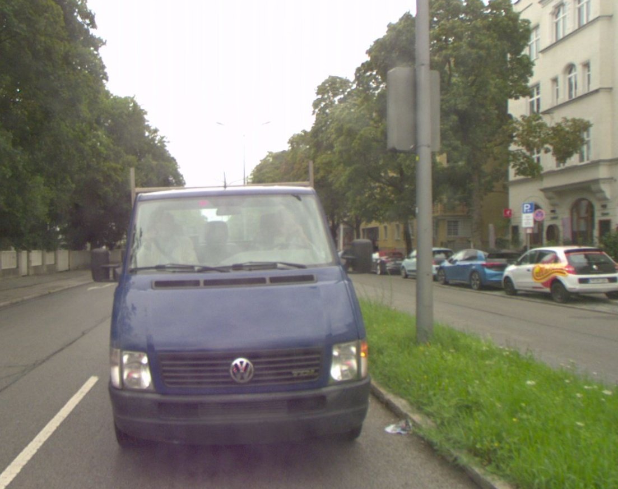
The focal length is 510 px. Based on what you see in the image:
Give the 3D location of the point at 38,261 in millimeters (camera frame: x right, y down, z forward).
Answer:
(-16543, 997, 28215)

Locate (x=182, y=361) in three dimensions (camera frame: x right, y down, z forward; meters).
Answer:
(-0.83, 0.75, 3.15)

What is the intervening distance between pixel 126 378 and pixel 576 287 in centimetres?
1472

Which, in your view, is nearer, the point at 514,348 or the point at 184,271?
the point at 184,271

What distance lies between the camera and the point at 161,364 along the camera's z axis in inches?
122

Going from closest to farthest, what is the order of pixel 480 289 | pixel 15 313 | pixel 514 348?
1. pixel 514 348
2. pixel 15 313
3. pixel 480 289

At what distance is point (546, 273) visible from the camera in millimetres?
16402

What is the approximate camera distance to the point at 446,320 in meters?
12.2

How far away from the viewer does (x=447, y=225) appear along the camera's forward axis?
46.5m

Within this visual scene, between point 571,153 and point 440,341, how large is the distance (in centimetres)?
2061

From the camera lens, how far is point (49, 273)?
29316 mm

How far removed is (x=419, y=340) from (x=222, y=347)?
11.6 ft

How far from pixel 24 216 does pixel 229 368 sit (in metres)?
25.4

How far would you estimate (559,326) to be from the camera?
11.9 m

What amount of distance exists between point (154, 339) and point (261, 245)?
2.04 meters

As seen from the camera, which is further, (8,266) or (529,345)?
(8,266)

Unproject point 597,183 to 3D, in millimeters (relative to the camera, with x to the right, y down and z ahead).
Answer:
(13536, -2933, 28515)

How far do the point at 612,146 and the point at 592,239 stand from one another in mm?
4773

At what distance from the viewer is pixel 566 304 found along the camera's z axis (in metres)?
15.6

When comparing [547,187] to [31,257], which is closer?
[31,257]

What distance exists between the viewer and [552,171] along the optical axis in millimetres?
31775

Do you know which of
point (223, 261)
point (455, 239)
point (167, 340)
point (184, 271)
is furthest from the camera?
point (455, 239)

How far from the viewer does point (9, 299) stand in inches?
628
